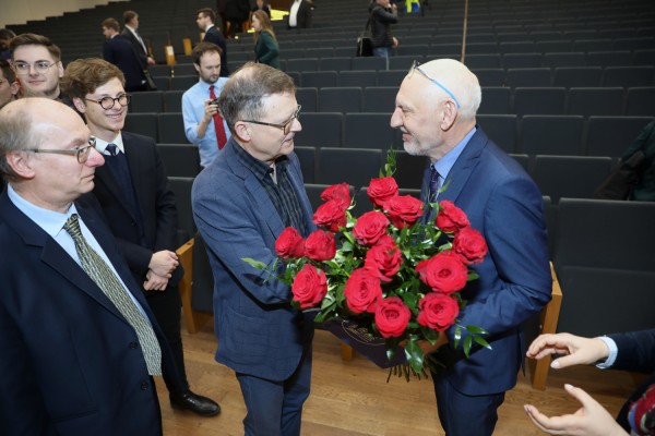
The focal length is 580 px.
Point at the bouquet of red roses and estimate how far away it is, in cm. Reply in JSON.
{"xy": [384, 267], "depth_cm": 120.1}
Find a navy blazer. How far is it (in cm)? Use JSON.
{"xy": [502, 264], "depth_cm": 142.2}
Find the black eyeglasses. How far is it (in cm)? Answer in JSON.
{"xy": [75, 152], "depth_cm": 145.5}
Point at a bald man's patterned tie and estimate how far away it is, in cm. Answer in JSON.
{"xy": [117, 295], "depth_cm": 158.9}
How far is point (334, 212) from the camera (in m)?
1.321
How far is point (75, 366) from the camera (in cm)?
141.9
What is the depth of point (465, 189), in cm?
149.4
